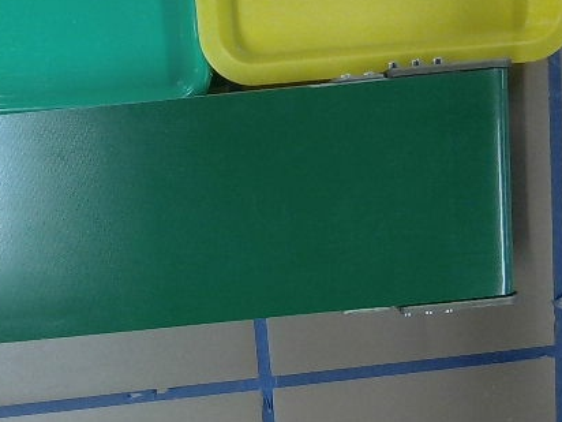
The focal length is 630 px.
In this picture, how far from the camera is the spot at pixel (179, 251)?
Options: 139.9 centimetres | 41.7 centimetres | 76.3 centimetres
41.7 centimetres
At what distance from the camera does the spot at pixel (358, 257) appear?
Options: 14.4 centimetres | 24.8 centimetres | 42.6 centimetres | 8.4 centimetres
42.6 centimetres
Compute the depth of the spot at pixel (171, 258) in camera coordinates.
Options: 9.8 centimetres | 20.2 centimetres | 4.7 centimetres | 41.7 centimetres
41.7 centimetres
